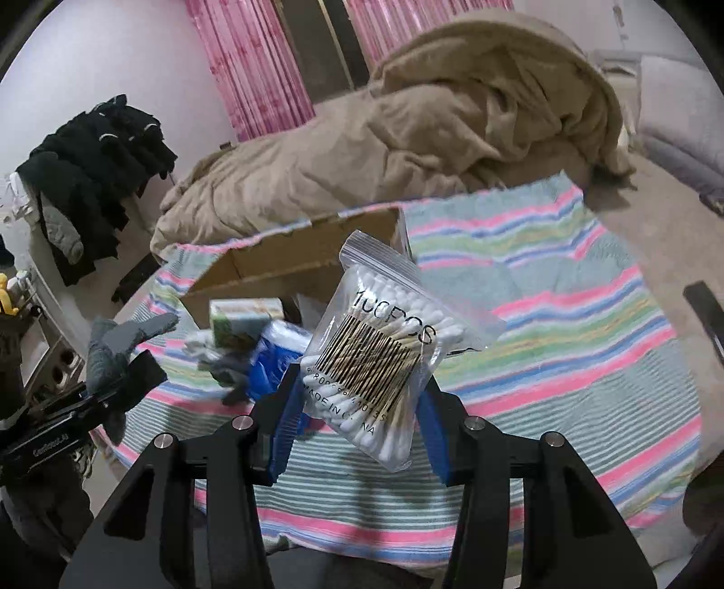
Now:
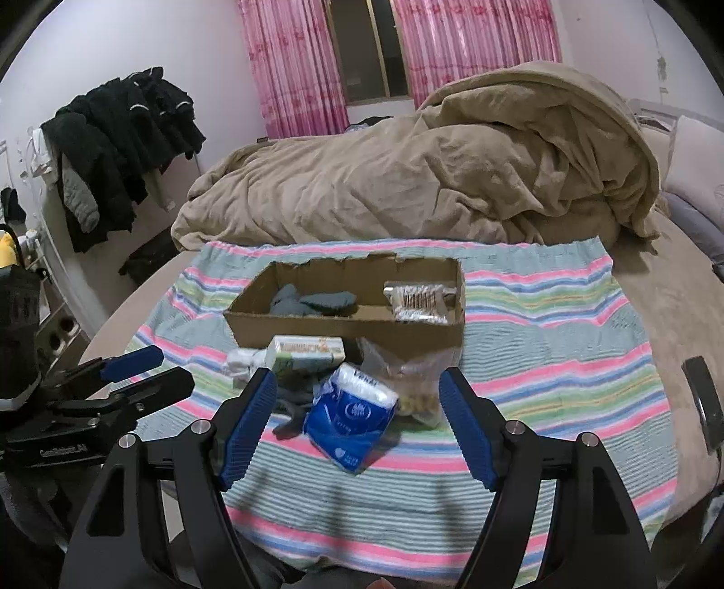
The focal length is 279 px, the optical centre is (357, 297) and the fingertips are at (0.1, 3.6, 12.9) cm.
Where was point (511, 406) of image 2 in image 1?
[478, 349]
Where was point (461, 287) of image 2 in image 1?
[403, 230]
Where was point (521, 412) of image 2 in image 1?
[491, 354]
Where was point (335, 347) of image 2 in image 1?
[272, 308]
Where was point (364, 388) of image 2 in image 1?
[295, 340]
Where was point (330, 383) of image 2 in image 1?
[262, 340]
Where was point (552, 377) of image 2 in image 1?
[525, 312]
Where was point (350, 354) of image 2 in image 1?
[290, 313]
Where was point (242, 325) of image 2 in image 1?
[196, 304]
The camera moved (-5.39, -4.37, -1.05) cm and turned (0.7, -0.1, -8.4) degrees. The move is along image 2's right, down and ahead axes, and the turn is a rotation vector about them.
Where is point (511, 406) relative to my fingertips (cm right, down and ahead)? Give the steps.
In image 1: (478, 349)
Lens distortion: too large to triangulate
Estimated depth ≈ 21.7 cm
Right of the camera ≈ 14.3 cm
Down from the camera ≈ 10.2 cm
From the fingertips = (right, down, depth) − fingertips = (14.3, 10.2, 21.7) − (0.1, 3.6, 12.9) = (14.2, 6.6, 8.8) cm
Between the fingers? no
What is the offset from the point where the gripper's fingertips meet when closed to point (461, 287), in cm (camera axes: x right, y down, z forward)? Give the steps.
In image 1: (403, 230)
Lens distortion: too large to triangulate
Estimated depth ≈ 25.6 cm
Right of the camera ≈ 10.0 cm
Down from the camera ≈ -0.9 cm
From the fingertips = (right, down, depth) − fingertips = (10.0, -0.9, 25.6) − (0.1, 3.6, 12.9) = (9.9, -4.5, 12.7) cm
Between the fingers? no
